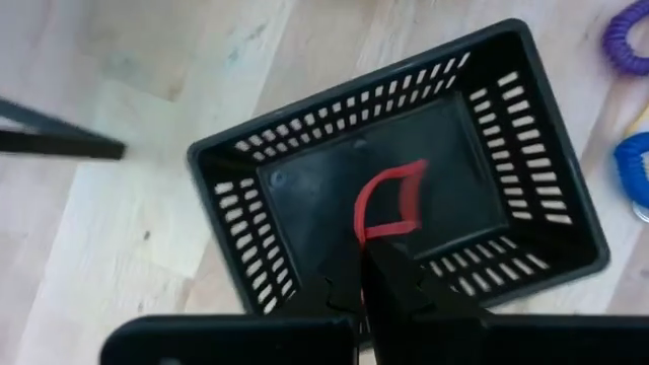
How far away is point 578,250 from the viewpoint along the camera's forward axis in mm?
145

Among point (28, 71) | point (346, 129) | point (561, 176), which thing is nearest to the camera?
point (561, 176)

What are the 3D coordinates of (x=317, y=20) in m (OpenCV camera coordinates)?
(-0.006, -0.099, 0.196)

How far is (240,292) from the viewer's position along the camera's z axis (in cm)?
15.4

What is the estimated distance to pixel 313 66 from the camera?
19.8 cm

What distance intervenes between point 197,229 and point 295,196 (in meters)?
0.07

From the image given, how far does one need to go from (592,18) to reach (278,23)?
184 mm

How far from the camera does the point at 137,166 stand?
20.6cm

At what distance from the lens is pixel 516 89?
158 millimetres

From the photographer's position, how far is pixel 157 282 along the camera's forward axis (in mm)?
210

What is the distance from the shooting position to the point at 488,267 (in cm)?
16.6

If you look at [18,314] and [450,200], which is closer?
[450,200]

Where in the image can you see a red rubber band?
(385, 204)

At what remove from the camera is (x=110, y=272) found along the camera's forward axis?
21.1 centimetres

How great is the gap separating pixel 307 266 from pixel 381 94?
0.11 m

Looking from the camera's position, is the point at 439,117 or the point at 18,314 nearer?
the point at 439,117

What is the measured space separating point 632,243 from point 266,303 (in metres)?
0.22

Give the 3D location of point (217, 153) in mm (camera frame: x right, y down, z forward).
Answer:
(-51, -15, 153)
